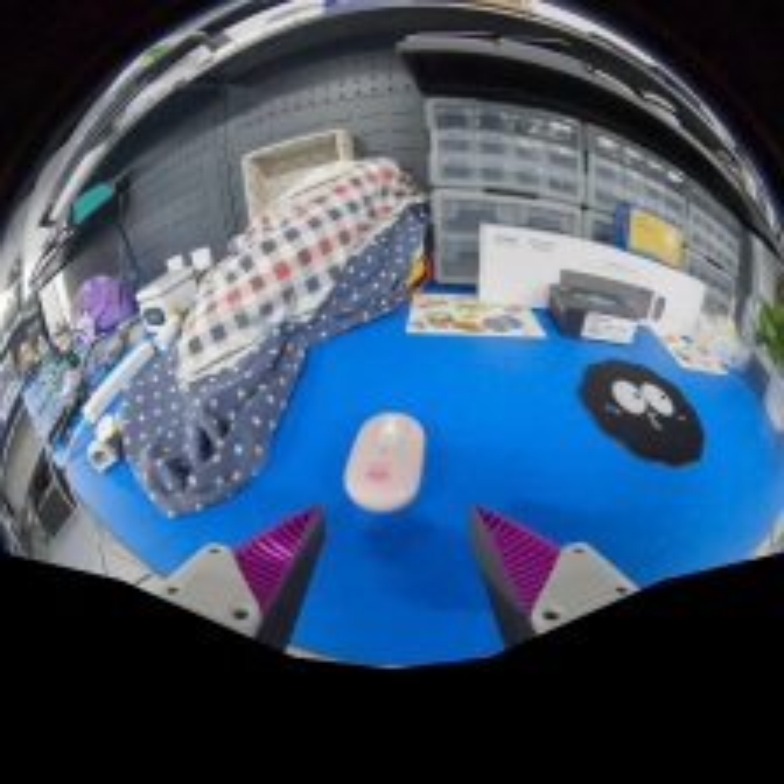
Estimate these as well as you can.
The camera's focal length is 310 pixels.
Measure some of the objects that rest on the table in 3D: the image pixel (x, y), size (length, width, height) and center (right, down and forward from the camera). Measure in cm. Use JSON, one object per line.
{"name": "pink computer mouse", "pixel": [383, 470], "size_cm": [9.0, 5.7, 3.3], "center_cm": [-0.5, 5.9, 24.8]}

